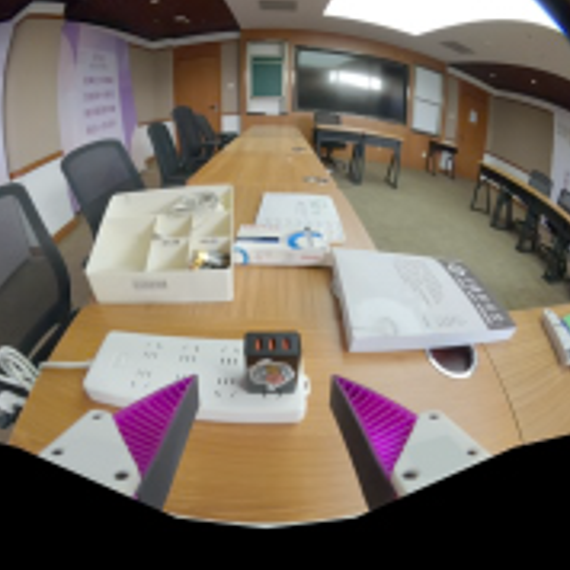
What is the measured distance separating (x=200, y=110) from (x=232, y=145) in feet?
13.24

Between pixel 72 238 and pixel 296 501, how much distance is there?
2928 mm

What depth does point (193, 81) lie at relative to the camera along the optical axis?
400.8 cm

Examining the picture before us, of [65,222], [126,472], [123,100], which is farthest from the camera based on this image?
[123,100]

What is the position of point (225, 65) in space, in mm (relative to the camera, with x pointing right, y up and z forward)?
(-1019, 4041, 3894)

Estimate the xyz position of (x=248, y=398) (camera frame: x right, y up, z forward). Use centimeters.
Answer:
(-3.1, -10.1, 23.3)

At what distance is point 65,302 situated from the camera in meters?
0.74

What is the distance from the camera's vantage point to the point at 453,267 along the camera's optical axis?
0.45 metres

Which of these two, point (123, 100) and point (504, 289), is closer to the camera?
point (504, 289)

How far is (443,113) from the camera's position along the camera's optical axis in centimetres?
447.5

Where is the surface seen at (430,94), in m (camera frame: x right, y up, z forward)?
(3.179, 3.939, 4.229)

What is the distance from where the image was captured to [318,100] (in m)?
4.37

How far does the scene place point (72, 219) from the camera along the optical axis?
7.105 feet

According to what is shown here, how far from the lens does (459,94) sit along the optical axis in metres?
4.15

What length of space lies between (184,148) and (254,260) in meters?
1.96

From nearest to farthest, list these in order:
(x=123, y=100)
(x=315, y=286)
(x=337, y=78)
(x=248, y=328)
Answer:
(x=248, y=328) → (x=315, y=286) → (x=123, y=100) → (x=337, y=78)

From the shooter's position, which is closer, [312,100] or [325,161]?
[325,161]

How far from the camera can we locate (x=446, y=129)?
4699mm

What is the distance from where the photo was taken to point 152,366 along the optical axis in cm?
24.8

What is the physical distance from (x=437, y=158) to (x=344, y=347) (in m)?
6.39

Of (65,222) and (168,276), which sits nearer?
(168,276)

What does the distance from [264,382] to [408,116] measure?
6.13 m

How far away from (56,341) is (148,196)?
0.68m
